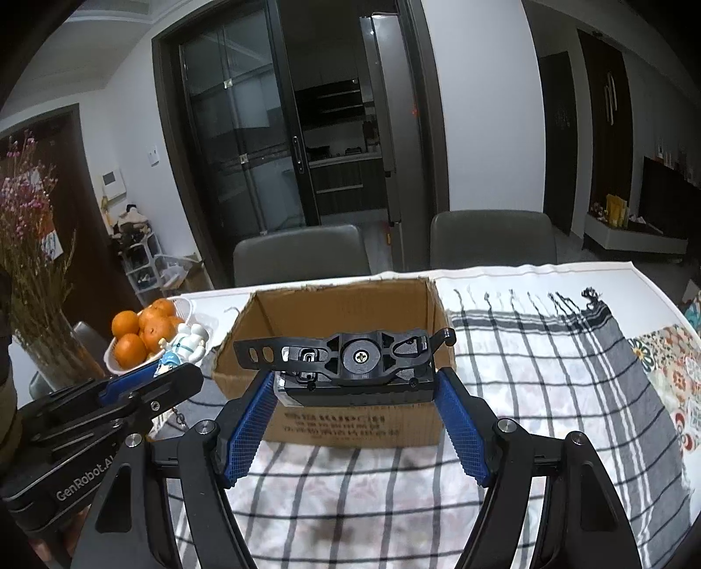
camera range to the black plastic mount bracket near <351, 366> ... 0.096 m
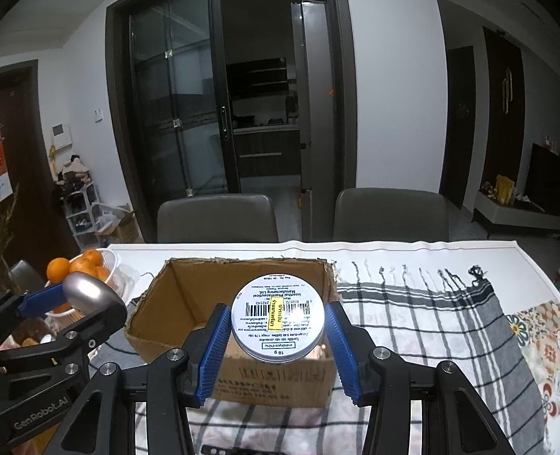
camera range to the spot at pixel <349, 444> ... 0.194 m
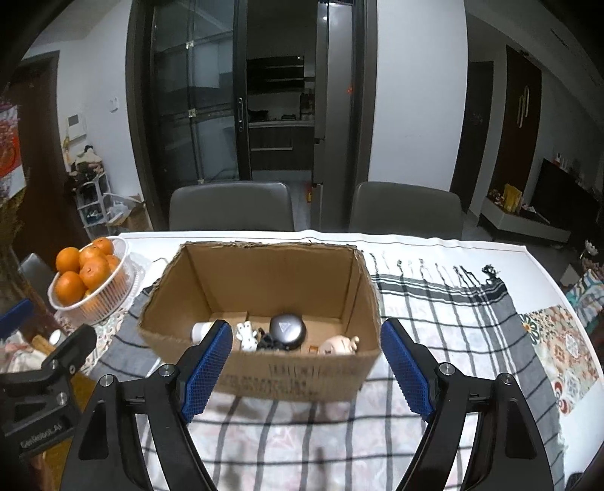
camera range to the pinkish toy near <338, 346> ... 0.253 m
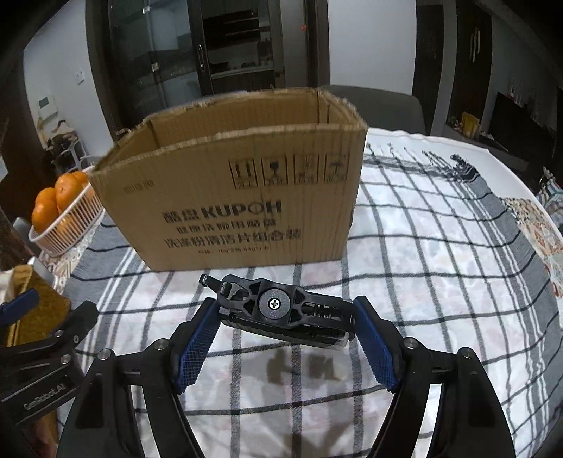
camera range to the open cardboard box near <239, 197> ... 0.157 m
